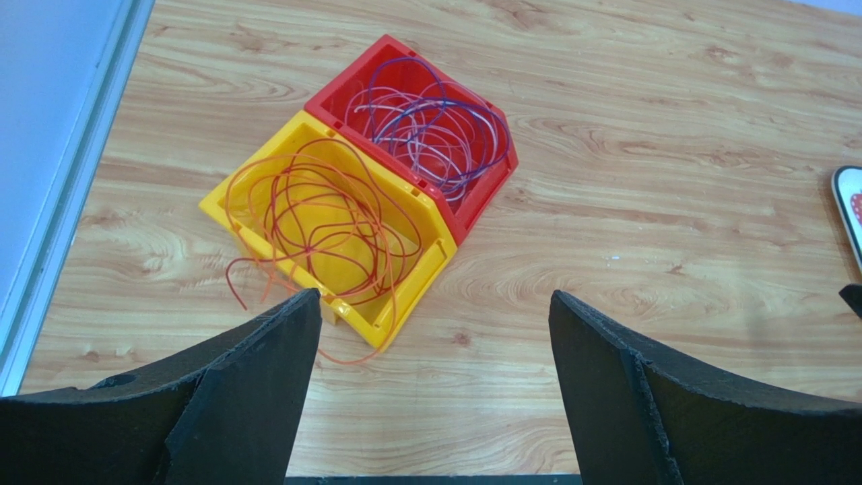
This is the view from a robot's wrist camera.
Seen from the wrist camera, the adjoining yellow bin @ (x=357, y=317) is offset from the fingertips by 6 cm to the left.
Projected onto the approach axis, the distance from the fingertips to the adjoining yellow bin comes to 9 cm.
